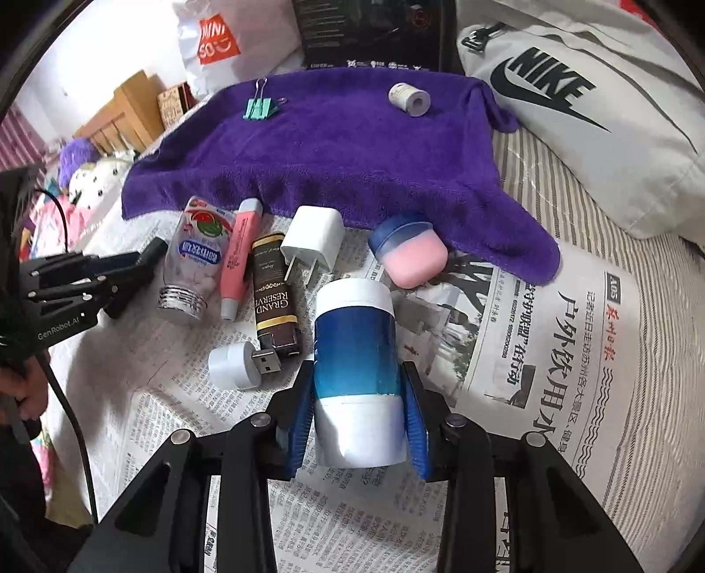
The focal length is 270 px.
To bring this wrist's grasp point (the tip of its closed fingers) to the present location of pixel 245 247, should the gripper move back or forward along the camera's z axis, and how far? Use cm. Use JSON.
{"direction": "forward", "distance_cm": 2.7}

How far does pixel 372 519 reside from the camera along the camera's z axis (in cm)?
8.4

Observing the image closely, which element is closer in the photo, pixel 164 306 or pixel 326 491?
pixel 326 491

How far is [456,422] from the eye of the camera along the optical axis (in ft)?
0.241

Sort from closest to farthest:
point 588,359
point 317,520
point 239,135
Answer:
point 317,520
point 588,359
point 239,135

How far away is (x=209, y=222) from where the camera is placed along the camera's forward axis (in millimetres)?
151

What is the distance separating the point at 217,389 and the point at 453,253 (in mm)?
155

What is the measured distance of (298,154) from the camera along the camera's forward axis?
202 millimetres

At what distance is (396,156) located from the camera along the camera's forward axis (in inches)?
7.35

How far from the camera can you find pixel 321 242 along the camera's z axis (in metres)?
0.135

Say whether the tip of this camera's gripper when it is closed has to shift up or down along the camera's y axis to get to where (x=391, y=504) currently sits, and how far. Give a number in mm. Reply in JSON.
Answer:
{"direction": "down", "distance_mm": 52}

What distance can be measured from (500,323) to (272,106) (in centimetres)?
30.9

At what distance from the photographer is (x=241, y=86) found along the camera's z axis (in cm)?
26.2

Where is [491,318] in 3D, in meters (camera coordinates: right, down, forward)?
(0.070, 0.010, 0.131)

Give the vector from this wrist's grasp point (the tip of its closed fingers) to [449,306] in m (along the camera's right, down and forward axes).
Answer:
(0.047, -0.033, 0.008)

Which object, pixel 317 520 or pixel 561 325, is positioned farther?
pixel 561 325

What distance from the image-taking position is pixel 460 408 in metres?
0.114

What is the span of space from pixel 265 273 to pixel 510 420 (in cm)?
15.2

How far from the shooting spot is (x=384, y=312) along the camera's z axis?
10.8 centimetres

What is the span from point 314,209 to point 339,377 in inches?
3.70

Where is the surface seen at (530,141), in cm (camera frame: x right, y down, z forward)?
(17.6, -16.2, 20.0)

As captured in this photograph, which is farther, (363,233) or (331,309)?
(363,233)

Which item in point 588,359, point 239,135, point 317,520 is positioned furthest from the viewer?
point 239,135

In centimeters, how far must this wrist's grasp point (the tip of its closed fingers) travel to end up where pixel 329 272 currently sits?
5.9

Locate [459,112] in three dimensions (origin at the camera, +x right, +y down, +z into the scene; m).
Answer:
(0.099, -0.184, 0.204)

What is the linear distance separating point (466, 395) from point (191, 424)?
138mm

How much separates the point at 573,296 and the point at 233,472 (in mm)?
182
